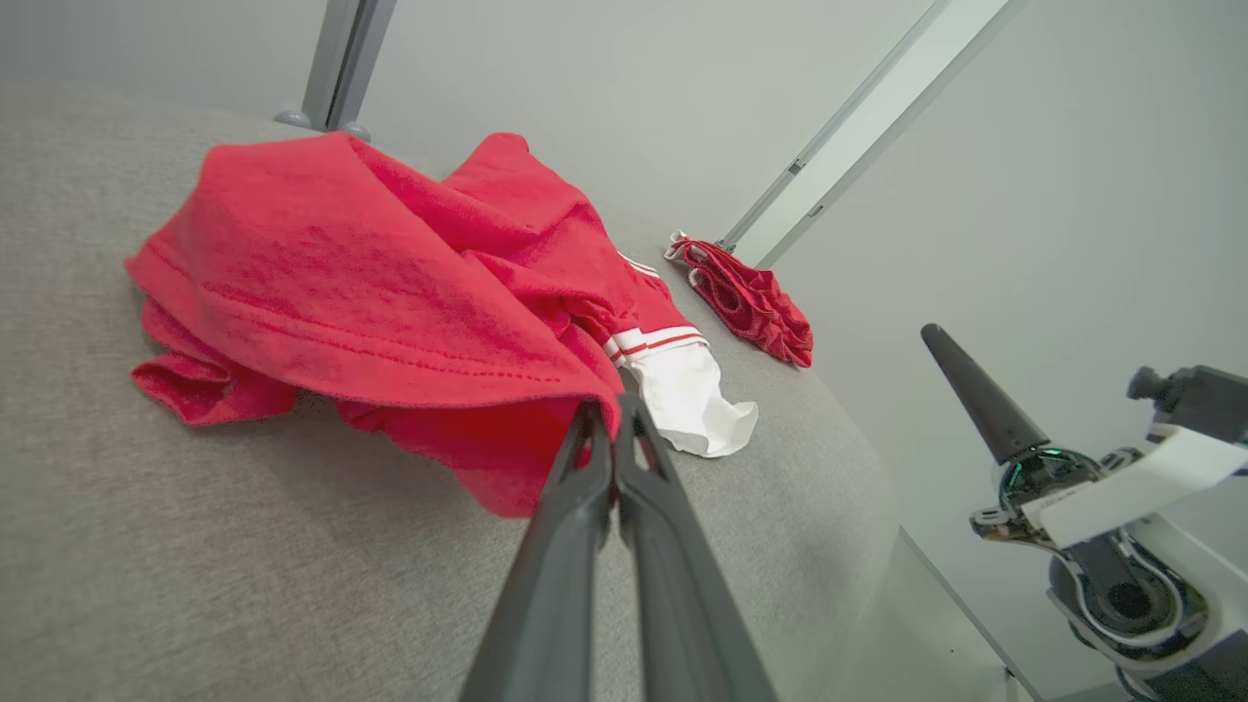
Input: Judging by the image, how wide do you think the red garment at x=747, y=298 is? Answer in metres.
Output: The span of the red garment at x=747, y=298 from edge to edge is 0.064 m.
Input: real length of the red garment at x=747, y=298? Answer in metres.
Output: Judging from the image, the red garment at x=747, y=298 is about 0.190 m long.
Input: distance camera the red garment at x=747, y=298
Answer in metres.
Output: The red garment at x=747, y=298 appears at a camera distance of 0.465 m.
